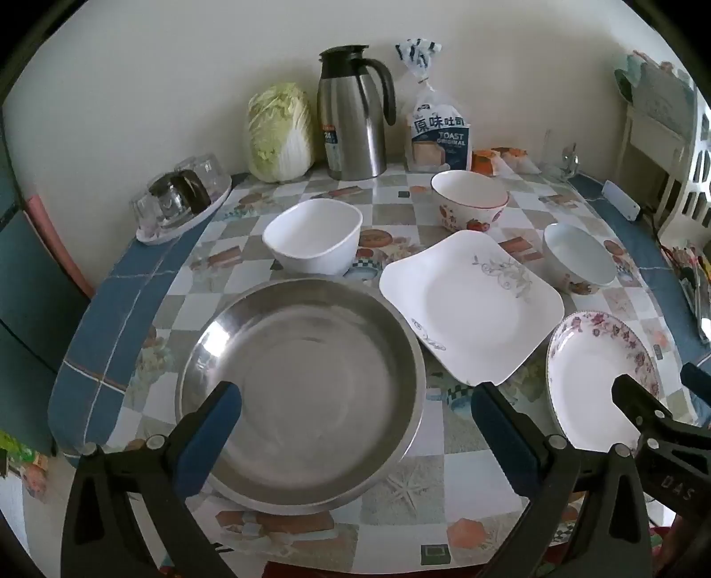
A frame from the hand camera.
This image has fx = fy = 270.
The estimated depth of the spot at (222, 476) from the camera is 173 mm.
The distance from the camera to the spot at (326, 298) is 290 mm.
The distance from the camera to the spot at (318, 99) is 393 mm.
